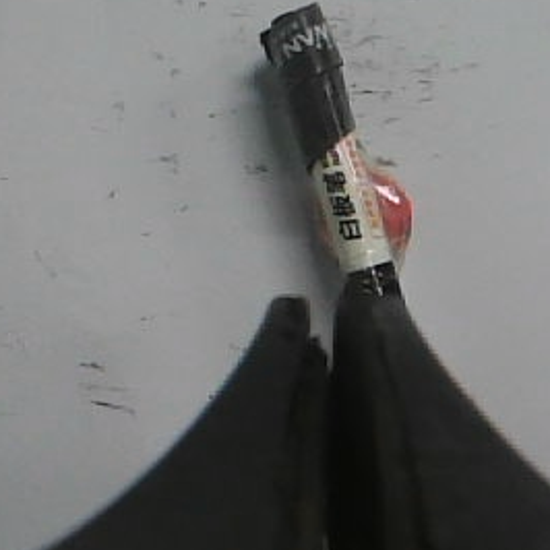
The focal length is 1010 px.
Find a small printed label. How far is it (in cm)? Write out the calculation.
Location: (350, 205)
Endpoints: (333, 150), (368, 267)
Size in the image = √((368 − 333)² + (267 − 150)²) = 122 px
Physical size ≈ 3.5 cm
Distance from the camera = focal length × physical size / size in the image = 1010 × 3.5 / 122 = 29.0 cm
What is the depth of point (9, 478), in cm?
31.5
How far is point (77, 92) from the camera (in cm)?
32.6
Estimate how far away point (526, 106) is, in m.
0.321
